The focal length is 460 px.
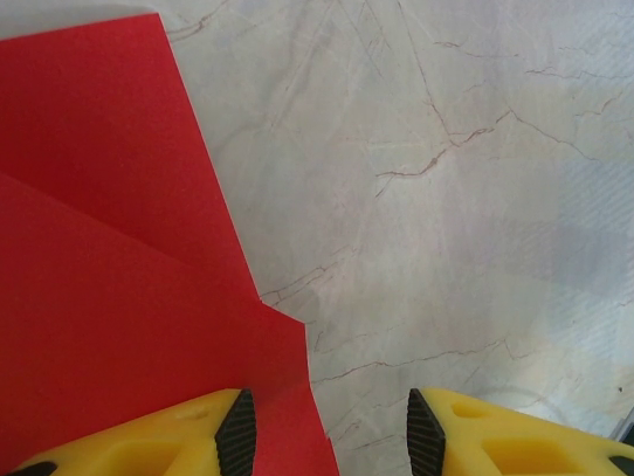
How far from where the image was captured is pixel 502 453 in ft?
0.228

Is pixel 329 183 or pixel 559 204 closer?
pixel 329 183

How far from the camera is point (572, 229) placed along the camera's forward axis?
0.208 m

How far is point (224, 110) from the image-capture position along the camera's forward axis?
0.082 meters

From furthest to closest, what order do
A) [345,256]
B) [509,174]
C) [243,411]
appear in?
[509,174], [345,256], [243,411]

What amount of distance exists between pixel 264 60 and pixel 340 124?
23 mm

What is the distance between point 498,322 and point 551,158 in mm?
68

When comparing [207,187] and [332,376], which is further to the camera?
[332,376]

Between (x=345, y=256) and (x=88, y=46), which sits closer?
(x=88, y=46)

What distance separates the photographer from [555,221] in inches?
7.57

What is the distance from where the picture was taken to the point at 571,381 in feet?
0.808

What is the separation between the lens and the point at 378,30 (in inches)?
4.09

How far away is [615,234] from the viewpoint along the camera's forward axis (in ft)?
0.844

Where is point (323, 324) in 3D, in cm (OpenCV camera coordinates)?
(0.2, 2.0, 10.8)

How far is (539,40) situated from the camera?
157 mm

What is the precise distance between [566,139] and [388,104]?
115 mm

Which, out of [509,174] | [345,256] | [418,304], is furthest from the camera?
[509,174]

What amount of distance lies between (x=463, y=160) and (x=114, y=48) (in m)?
0.102

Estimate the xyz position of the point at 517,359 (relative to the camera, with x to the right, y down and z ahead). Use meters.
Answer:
(0.084, 0.051, 0.190)

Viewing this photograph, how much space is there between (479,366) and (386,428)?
53mm

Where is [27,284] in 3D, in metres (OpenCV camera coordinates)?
(-0.041, 0.007, 0.065)

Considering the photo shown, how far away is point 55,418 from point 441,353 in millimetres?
111

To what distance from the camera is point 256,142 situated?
0.087 meters
